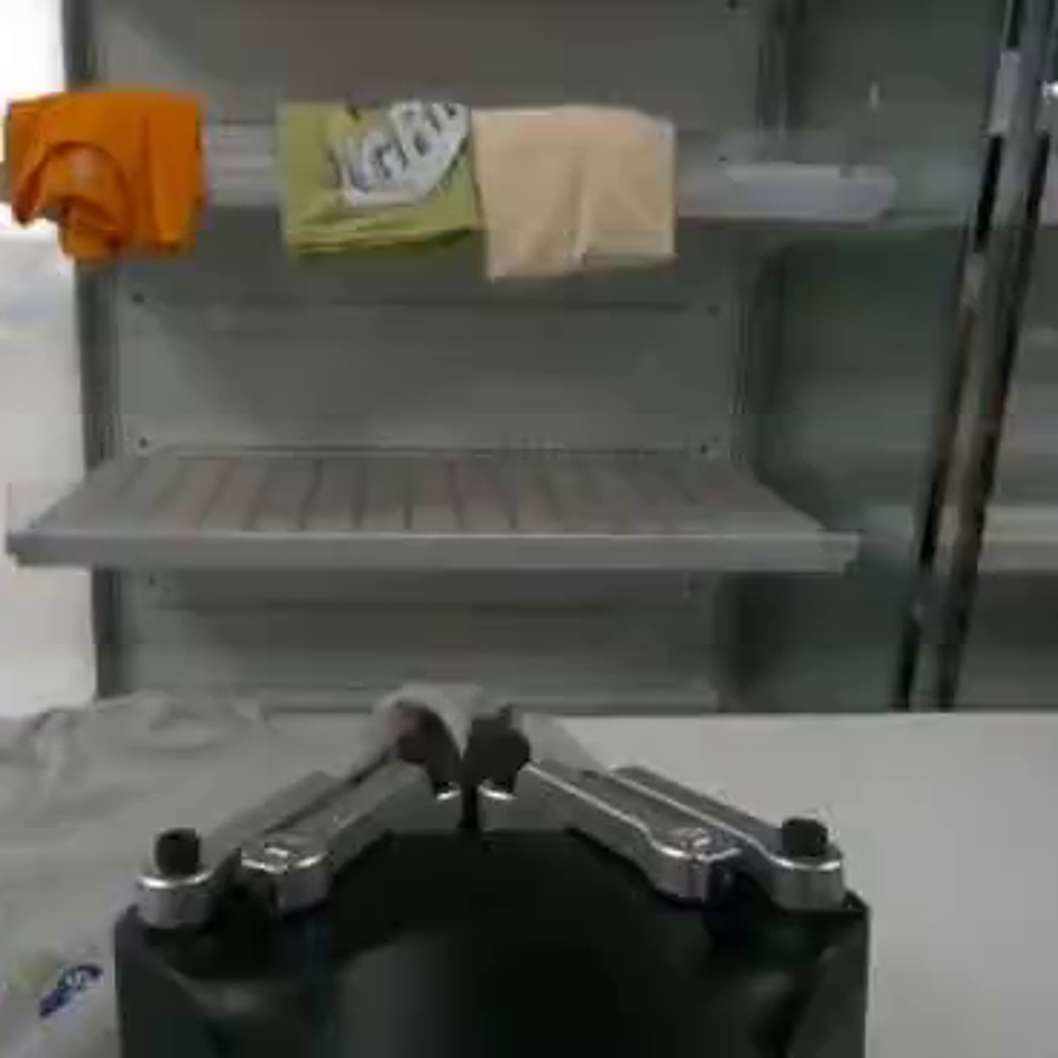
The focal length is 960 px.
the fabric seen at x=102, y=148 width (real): 0.180 meters
